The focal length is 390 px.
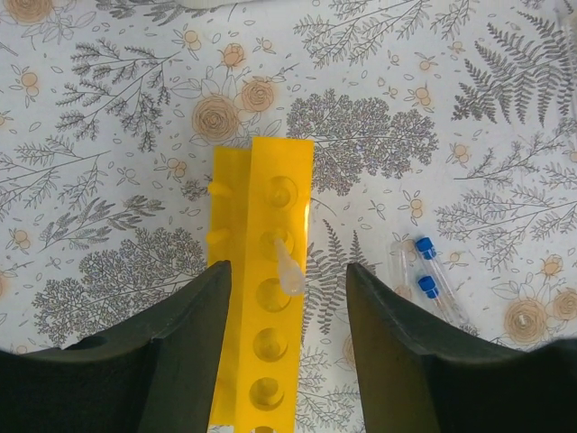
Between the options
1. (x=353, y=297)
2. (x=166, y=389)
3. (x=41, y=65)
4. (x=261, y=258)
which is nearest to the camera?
(x=166, y=389)

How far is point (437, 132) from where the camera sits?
334mm

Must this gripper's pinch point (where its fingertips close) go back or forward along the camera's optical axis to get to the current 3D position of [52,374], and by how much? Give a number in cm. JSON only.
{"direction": "back", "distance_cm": 10.6}

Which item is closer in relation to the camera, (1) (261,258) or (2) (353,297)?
(2) (353,297)

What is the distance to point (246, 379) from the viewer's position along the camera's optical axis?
9.55 inches

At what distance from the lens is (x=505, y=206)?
33.7 centimetres

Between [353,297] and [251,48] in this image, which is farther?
[251,48]

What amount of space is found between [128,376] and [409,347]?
4.8 cm

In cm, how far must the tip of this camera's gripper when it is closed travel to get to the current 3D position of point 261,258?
9.4

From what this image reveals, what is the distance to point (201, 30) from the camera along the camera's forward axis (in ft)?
1.071

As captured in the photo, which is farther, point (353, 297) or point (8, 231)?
point (8, 231)

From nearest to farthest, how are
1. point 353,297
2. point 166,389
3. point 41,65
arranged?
1. point 166,389
2. point 353,297
3. point 41,65

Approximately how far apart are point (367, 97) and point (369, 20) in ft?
0.217

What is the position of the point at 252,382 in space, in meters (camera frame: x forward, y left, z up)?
(0.243, 0.022, -0.104)

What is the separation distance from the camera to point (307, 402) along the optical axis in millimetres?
336

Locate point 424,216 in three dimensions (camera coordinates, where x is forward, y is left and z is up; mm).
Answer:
(335, -118, -1)

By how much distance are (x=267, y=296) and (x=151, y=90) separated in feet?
0.668

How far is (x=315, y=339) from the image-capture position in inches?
13.19

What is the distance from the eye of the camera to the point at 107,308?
1.082ft

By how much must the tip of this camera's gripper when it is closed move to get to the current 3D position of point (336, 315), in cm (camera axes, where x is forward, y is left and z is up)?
(18.6, -4.2, -6.5)

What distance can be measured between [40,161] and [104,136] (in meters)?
0.057

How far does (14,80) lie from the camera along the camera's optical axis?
1.061 ft

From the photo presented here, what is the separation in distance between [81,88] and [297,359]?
27.8cm

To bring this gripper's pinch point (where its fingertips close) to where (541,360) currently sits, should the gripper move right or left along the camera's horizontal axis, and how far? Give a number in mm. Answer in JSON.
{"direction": "right", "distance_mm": 25}

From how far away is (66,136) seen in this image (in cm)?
32.5

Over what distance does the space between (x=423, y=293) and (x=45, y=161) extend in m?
0.341

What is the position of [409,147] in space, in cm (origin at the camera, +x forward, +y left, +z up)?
(33.3, -10.5, 5.9)
